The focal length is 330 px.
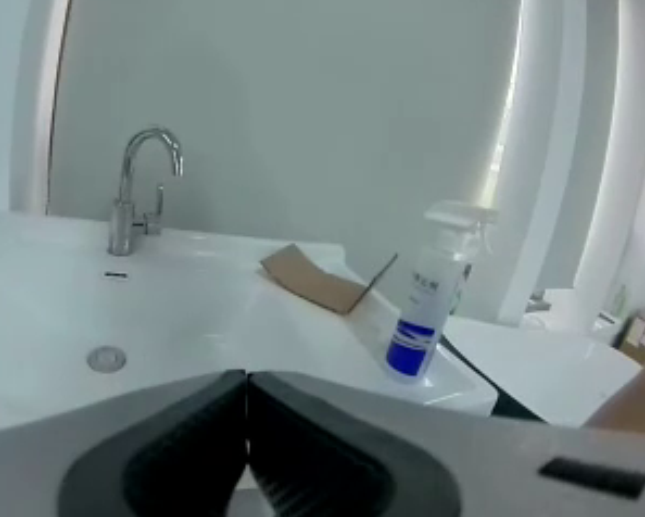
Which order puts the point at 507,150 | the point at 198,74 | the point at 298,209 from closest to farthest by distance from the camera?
the point at 198,74 → the point at 298,209 → the point at 507,150

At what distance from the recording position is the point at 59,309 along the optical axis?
38.0cm

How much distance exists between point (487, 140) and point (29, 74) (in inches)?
57.12

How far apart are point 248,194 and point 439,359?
0.630 metres

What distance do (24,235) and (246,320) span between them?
1.624 ft

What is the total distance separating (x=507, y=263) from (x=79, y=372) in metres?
1.402

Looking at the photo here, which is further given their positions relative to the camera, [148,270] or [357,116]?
[357,116]

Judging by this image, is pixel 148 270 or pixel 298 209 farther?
pixel 298 209

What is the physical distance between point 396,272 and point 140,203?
89.6 cm

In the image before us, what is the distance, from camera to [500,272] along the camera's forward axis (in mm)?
1295

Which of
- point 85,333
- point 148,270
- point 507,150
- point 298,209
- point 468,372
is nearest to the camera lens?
point 85,333

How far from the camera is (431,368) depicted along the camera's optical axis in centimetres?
47.3

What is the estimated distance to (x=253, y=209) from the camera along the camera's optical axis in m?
0.895

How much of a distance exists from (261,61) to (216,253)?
1.695ft

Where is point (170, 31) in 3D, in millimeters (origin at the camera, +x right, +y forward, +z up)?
(-351, 620, 559)

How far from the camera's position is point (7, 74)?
382 mm

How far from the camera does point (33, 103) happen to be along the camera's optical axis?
1.616ft

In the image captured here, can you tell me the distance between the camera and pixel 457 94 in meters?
1.041

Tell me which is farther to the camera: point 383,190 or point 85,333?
point 383,190

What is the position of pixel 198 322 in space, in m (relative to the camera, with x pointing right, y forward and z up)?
(-0.184, 0.470, -0.102)

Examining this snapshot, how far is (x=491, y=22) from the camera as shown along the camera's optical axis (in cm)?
99.9

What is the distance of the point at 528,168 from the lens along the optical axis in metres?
1.183

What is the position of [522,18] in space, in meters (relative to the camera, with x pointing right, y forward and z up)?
(0.858, 1.050, 0.905)
